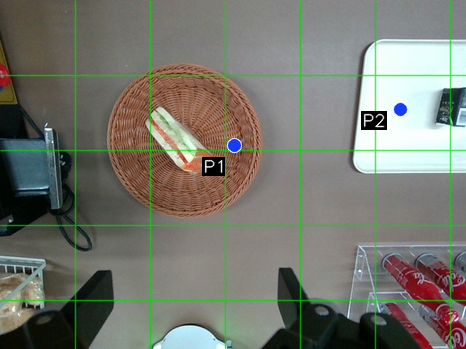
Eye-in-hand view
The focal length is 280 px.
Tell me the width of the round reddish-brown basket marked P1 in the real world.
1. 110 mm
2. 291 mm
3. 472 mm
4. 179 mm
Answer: 2.
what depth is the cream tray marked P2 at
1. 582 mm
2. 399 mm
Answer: 1.
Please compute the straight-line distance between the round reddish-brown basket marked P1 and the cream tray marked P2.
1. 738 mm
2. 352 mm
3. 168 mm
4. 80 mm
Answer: 2.
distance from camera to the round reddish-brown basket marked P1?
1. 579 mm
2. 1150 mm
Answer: 1.
